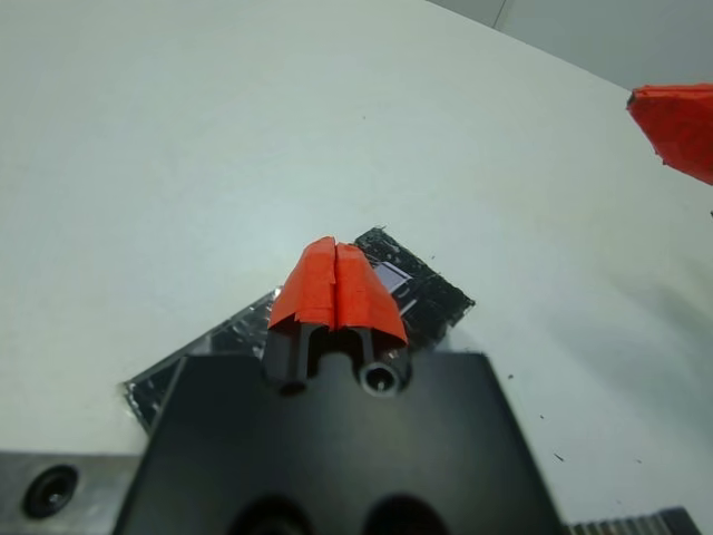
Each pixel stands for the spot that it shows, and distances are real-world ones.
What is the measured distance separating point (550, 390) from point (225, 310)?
0.141 m

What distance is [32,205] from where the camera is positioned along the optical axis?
5.95 inches

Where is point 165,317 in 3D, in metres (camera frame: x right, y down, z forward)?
(-0.065, 0.014, 0.129)

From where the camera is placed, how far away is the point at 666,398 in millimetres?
152

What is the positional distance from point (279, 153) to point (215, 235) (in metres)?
0.086

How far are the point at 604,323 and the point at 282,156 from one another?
0.683ft

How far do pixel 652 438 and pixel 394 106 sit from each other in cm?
28.6

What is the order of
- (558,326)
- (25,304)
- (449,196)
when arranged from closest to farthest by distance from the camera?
(25,304) → (558,326) → (449,196)

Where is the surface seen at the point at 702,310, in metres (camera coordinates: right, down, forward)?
(0.229, 0.019, 0.202)

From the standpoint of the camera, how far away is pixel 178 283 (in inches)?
5.51

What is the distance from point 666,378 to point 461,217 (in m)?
0.131

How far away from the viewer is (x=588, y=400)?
14.3 centimetres

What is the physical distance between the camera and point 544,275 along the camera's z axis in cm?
19.1

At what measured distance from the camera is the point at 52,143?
18.1cm

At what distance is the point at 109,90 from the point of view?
0.226 meters

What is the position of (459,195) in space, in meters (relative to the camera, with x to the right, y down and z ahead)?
(0.085, -0.058, 0.228)

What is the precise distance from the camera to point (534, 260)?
0.199m

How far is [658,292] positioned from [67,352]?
0.307 meters

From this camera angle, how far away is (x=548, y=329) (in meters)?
0.166

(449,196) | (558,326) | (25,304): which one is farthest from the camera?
(449,196)

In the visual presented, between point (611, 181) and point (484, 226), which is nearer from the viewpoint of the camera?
point (484, 226)

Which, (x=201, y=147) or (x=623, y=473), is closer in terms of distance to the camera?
(x=623, y=473)
